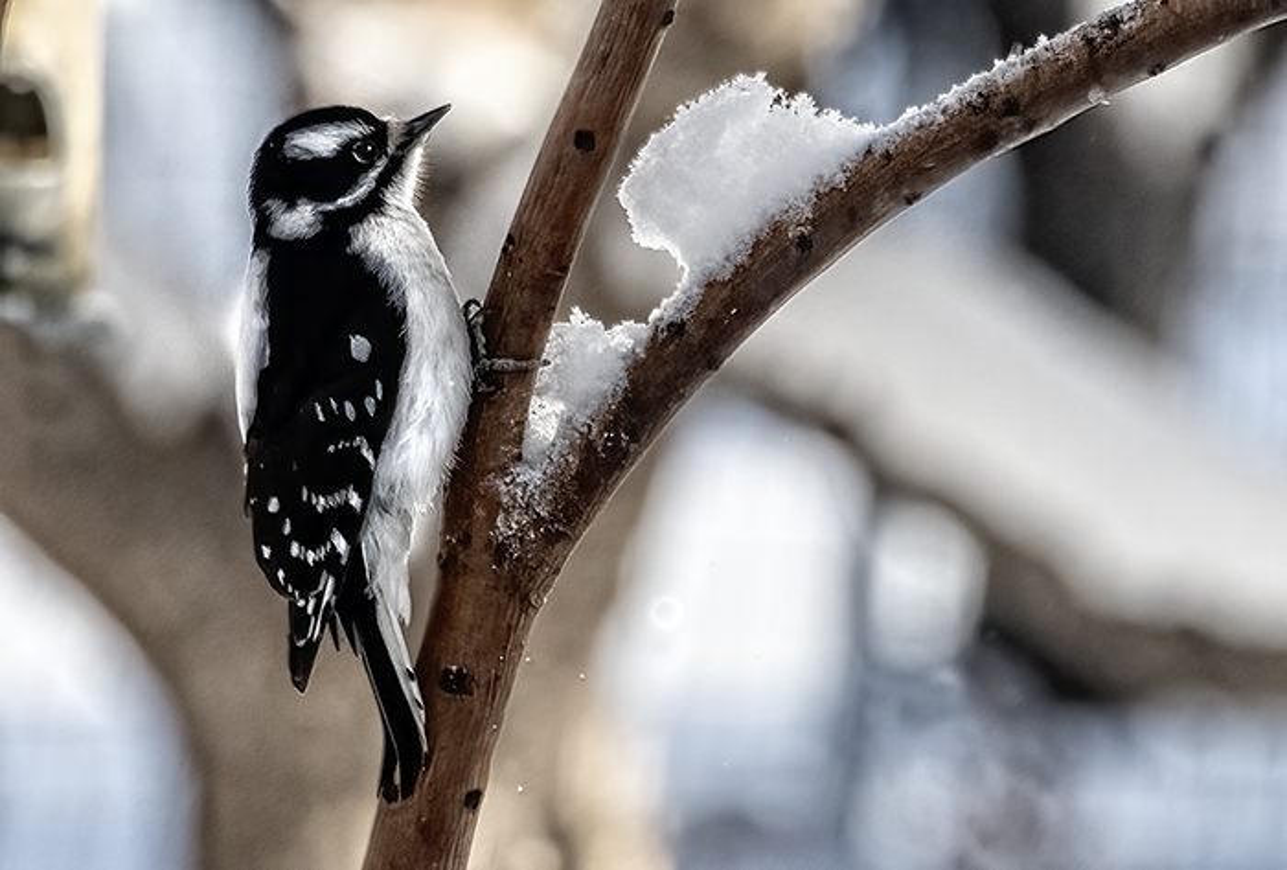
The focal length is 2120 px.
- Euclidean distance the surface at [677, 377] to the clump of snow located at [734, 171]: 4.5cm.
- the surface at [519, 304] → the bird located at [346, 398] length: 5.7cm.
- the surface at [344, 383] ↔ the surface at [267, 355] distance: 2.5cm.
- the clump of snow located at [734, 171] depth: 44.3cm.
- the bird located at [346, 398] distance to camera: 47.7cm.
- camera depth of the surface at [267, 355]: 49.2cm.
